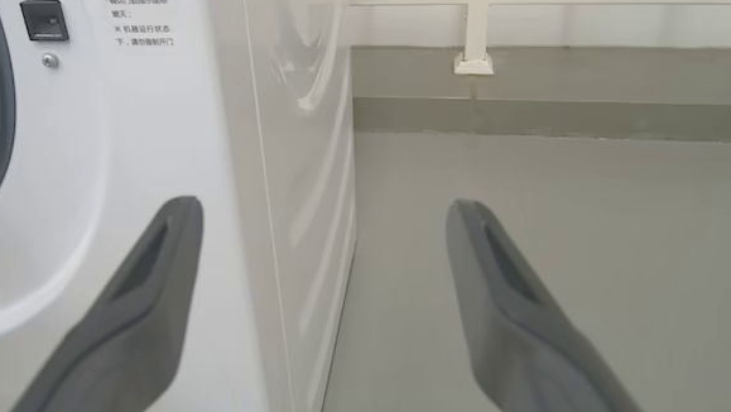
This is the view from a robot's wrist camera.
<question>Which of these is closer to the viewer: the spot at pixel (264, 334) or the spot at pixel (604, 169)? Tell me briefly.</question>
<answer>Going with the spot at pixel (264, 334).</answer>
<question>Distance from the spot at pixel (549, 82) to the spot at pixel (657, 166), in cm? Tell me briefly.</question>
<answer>~22.1 centimeters</answer>
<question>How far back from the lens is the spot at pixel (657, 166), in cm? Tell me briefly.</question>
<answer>It's 98.3 centimeters away.</answer>
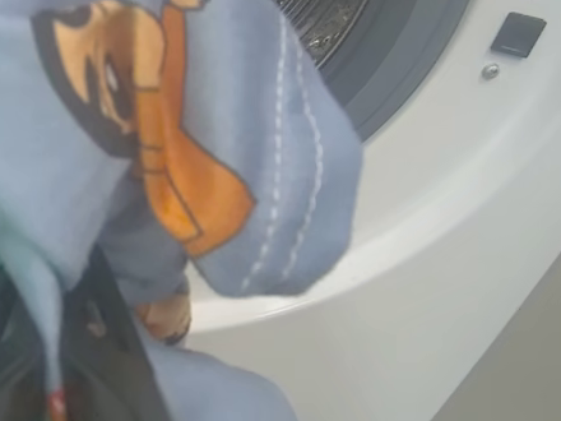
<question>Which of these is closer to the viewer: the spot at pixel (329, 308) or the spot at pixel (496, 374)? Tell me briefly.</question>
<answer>Going with the spot at pixel (329, 308).</answer>
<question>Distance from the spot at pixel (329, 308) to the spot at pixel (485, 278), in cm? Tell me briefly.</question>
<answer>~9.5 centimeters</answer>
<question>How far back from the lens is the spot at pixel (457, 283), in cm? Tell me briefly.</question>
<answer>It's 45.1 centimeters away.</answer>
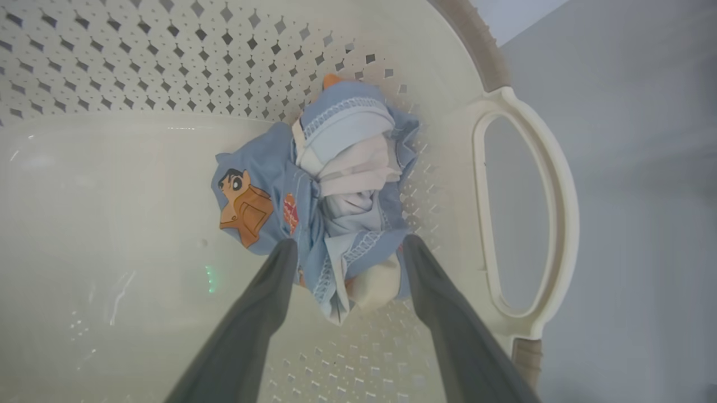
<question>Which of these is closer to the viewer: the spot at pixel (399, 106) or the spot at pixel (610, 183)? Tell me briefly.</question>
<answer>Going with the spot at pixel (399, 106).</answer>
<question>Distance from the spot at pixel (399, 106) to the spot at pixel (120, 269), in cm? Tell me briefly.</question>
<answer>~20.4 centimeters</answer>
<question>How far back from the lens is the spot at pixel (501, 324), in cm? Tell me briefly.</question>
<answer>It's 14.4 centimeters away.</answer>
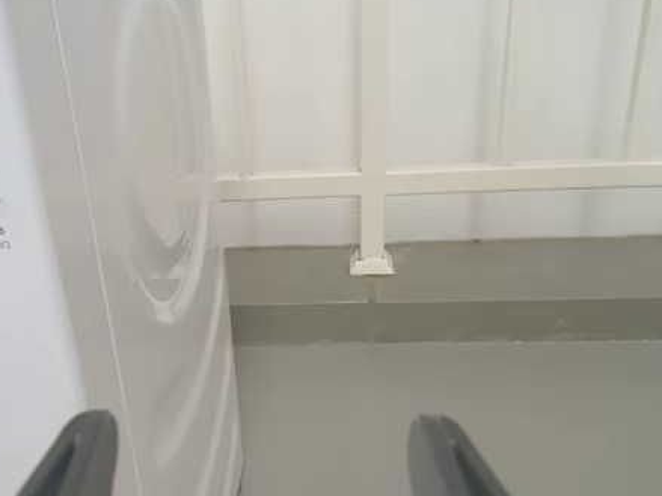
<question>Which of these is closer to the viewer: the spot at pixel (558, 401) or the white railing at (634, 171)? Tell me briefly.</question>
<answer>Going with the spot at pixel (558, 401).</answer>
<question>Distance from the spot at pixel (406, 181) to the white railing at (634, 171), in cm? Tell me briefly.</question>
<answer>~32.4 centimeters</answer>
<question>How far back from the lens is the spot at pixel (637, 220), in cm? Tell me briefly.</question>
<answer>It's 128.2 centimeters away.</answer>
